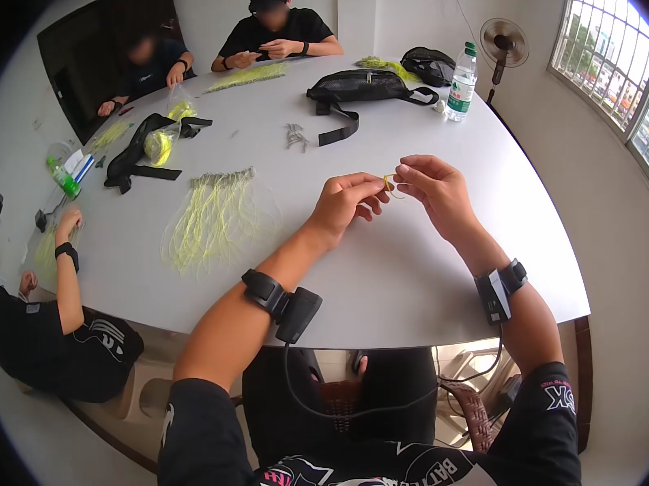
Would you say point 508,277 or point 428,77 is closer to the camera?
point 508,277

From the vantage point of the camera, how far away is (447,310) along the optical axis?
322 millimetres

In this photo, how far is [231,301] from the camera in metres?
0.275

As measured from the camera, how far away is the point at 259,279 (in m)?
0.288

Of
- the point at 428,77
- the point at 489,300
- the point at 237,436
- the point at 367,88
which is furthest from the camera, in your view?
the point at 428,77

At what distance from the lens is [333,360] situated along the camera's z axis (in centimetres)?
93.7

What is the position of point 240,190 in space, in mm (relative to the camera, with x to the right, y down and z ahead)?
(-163, -101, 457)

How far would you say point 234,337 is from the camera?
10.16 inches

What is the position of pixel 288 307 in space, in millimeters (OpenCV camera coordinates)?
(-43, 76, 287)

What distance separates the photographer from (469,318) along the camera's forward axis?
308 millimetres

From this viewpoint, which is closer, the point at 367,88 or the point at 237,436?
the point at 237,436

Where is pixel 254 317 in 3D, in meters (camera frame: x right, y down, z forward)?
(-0.083, 0.087, 0.276)

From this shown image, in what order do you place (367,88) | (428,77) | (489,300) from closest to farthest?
(489,300) < (367,88) < (428,77)

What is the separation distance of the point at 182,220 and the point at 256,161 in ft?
0.640

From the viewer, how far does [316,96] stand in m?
0.585

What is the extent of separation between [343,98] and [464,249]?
1.626 feet

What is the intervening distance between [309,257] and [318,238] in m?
0.029

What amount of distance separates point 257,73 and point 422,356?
1.113 meters

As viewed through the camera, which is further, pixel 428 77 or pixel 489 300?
pixel 428 77

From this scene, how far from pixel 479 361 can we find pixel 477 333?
903 millimetres

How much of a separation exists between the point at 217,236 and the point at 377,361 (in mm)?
434

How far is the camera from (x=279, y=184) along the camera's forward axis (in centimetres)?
45.9

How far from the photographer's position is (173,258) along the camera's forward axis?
389 mm
